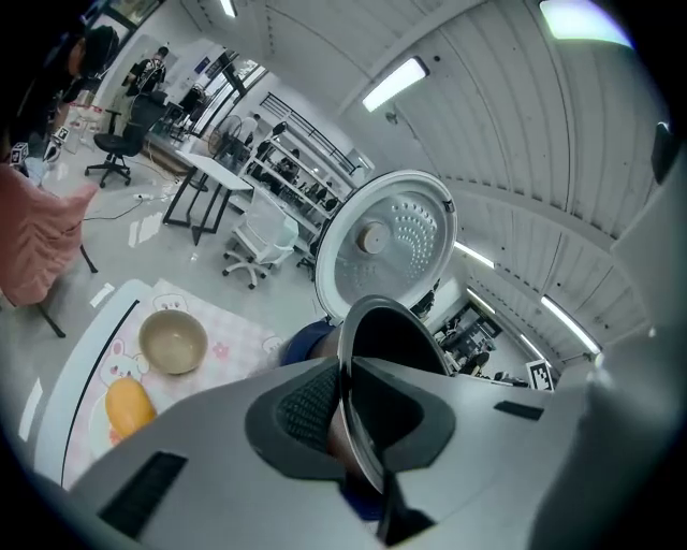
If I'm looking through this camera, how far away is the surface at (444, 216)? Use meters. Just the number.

0.2

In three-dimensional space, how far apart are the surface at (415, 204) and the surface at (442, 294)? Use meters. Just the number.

4.9

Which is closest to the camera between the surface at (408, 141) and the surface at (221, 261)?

surface at (221, 261)

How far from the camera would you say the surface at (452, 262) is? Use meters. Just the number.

4.1

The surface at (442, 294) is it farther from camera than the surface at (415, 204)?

Yes.

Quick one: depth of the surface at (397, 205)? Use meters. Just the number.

0.2

